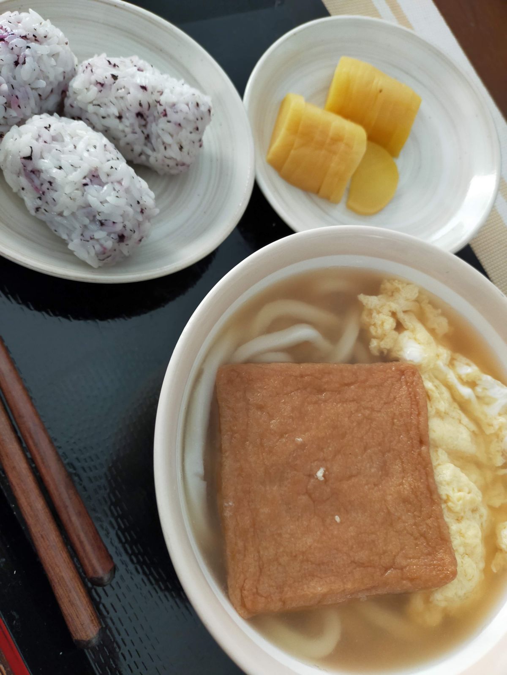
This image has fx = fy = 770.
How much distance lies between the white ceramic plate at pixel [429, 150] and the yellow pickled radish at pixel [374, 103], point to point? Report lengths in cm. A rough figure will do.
4
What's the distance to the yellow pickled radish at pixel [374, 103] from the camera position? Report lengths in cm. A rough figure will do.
39
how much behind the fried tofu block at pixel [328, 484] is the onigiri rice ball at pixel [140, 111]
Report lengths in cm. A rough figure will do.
5
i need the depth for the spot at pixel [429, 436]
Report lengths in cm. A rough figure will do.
31
